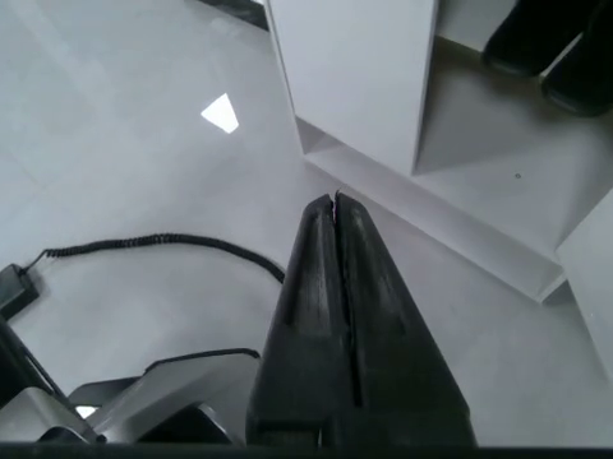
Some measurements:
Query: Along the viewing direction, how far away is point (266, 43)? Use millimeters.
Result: 1095 mm
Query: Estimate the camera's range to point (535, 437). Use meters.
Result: 0.607 m
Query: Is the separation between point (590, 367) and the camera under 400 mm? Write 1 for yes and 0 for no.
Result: 0
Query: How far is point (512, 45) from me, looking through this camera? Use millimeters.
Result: 459 mm
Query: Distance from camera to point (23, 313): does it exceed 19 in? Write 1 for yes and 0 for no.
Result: 1
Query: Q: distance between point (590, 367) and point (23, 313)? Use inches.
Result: 42.9 in
